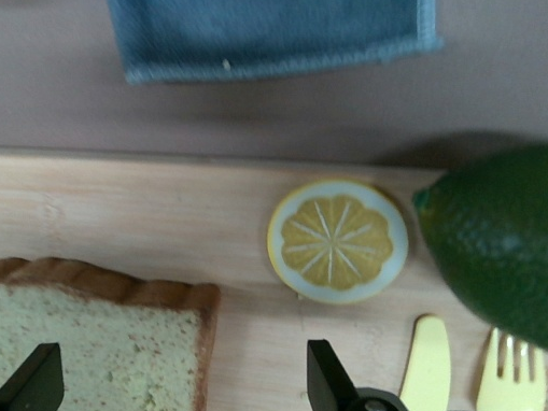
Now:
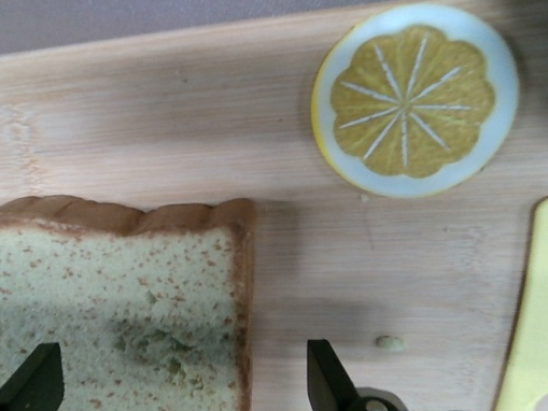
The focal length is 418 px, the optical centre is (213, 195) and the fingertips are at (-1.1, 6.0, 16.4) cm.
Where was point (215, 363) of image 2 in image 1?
[179, 399]
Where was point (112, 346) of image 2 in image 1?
[102, 378]
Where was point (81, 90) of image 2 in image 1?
[101, 192]
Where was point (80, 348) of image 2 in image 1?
[78, 376]
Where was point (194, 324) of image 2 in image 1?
[166, 370]
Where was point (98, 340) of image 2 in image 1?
[92, 372]
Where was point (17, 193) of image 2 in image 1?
[42, 253]
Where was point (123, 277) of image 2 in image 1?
[117, 331]
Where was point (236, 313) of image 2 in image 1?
[197, 367]
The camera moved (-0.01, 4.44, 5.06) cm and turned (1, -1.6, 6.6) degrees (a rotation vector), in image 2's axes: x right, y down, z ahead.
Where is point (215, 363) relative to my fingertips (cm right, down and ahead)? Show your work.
Same point in image 1: (179, 399)
Lens distortion: small
Corrected for the turn = (179, 399) rotated by (-1, 1.6, -6.6) degrees = (215, 410)
Shift in y = 410 - 363 = 47 px
Pixels from centre = 410 - 195 = 215 px
Depth = (focal length * move down - pixels from centre * move ahead) / shift = (418 * 4.44 - 215 * 5.06) / 47 = (1855.92 - 1087.9) / 47 = 768.02 / 47 = 16.3 cm
Right of the camera = (x - centre x) * depth / focal length = (215 - 213) * 16.3 / 418 = 0.1 cm
Down from the camera = (y - centre y) * depth / focal length = (363 - 195) * 16.3 / 418 = 6.6 cm
From the fingertips = (right, down, depth) - fingertips = (0.1, 6.6, 16.3) - (-1.1, 6.0, 16.4) = (1.2, 0.6, -0.1) cm
Between the fingers? yes
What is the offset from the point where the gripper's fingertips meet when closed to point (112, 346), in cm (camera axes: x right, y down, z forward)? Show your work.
Same point in image 1: (102, 378)
Lens distortion: small
Corrected for the turn = (102, 378) rotated by (-1, 1.6, -6.6) degrees = (136, 396)
Shift in y = 396 - 346 = 50 px
Pixels from centre = 396 - 195 = 201 px
Depth = (focal length * move down - pixels from centre * move ahead) / shift = (418 * 4.44 - 201 * 5.06) / 50 = (1855.92 - 1017.06) / 50 = 838.86 / 50 = 16.8 cm
Right of the camera = (x - centre x) * depth / focal length = (112 - 213) * 16.8 / 418 = -4.1 cm
Down from the camera = (y - centre y) * depth / focal length = (346 - 195) * 16.8 / 418 = 6.1 cm
From the fingertips = (right, down, depth) - fingertips = (-4.1, 6.1, 16.8) - (-1.1, 6.0, 16.4) = (-3.0, 0.1, 0.4) cm
Between the fingers? maybe
